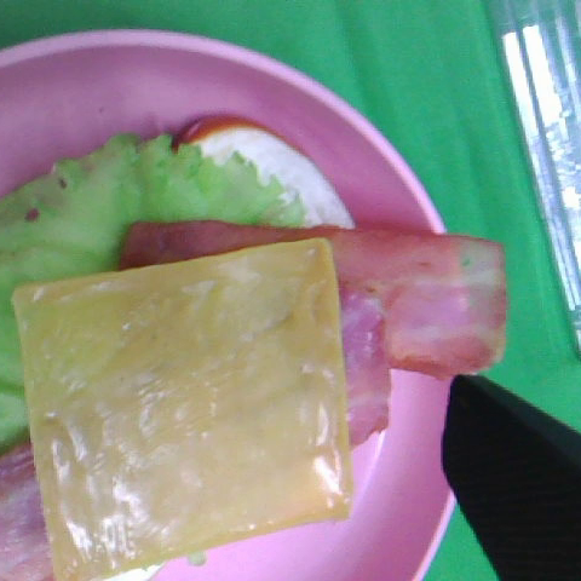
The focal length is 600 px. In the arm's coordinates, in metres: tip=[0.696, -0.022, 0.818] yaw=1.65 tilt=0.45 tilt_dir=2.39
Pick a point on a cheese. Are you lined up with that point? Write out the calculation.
Cheese: pixel (184, 381)
Spot straight below the gripper: (157, 370)
Gap right in the image ≈ 0.008 m
Gap up in the image ≈ -0.004 m
Image right, in the arm's axes = (cos(yaw), sin(yaw)) = (cos(1.65), sin(1.65)) = (-0.079, 0.997)
Image up, in the arm's axes = (-sin(yaw), cos(yaw)) = (-0.997, -0.079)
Move = gap right × image right + gap up × image up = 0.008 × (-0.079, 0.997) + (-0.004) × (-0.997, -0.079) = (0.003, 0.008) m
Goal = tip + move = (0.696, -0.022) + (0.003, 0.008) = (0.699, -0.014) m
Distance to move = √(0.003² + 0.008²) = 0.009 m
Lined up (within 0.02 m)? 0.009 < 0.02, so yes
